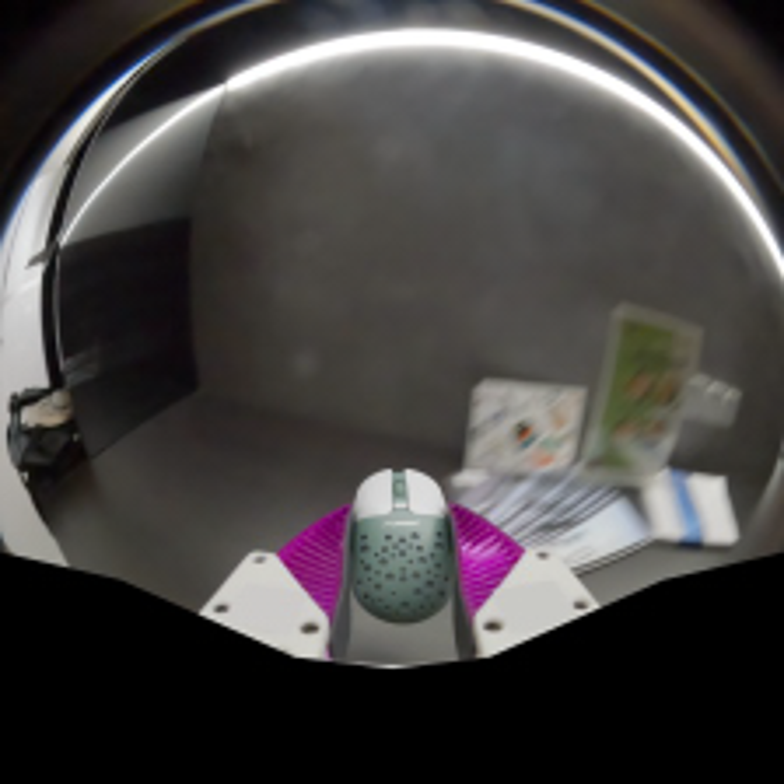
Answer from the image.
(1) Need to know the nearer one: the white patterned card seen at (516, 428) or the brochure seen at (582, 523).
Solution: the brochure
